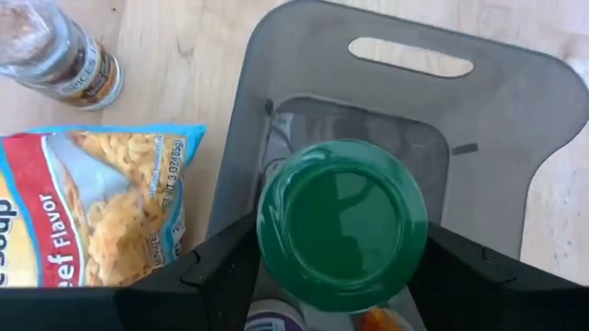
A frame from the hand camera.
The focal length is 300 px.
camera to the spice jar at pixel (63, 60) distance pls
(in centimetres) The camera is 13.6 centimetres from the spice jar at pixel (63, 60).
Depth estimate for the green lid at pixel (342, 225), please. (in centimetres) Close to 7.5 centimetres.
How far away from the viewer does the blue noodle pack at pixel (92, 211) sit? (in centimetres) Roughly 12.6 centimetres.
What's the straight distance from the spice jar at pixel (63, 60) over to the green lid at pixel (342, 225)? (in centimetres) That's roughly 14.9 centimetres.
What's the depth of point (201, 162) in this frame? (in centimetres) Approximately 18.3 centimetres.
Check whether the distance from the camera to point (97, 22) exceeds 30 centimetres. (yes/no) No.
